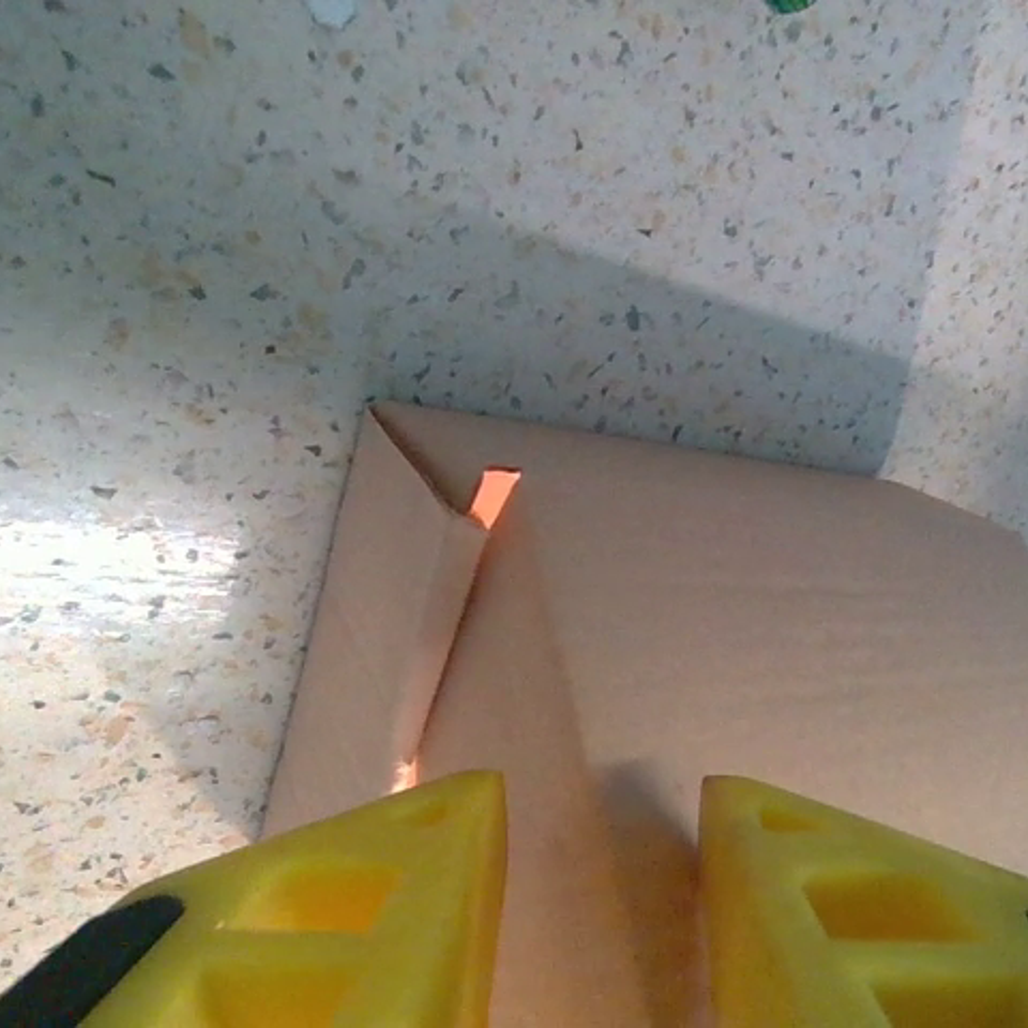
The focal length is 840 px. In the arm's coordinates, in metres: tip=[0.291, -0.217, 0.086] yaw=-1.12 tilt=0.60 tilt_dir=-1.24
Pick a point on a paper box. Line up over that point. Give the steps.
Paper box: pixel (669, 620)
Where the gripper would land: (602, 819)
Error right in the image: about 0.023 m
Error up in the image: about 0.006 m
Image right, in the arm's axes = (cos(yaw), sin(yaw)) = (cos(-1.12), sin(-1.12)) = (0.436, -0.900)
Image up, in the arm's axes = (-sin(yaw), cos(yaw)) = (0.900, 0.436)
Move = error right * image right + error up * image up = 0.023 * (0.436, -0.900) + 0.006 * (0.900, 0.436) = (0.015, -0.018) m
Target = tip + move = (0.291, -0.217) + (0.015, -0.018) = (0.306, -0.235) m
Distance to move = sqrt(0.015^2 + (-0.018)^2) = 0.023 m
Lined up already (within 0.02 m)? 0.023 >= 0.02, so no
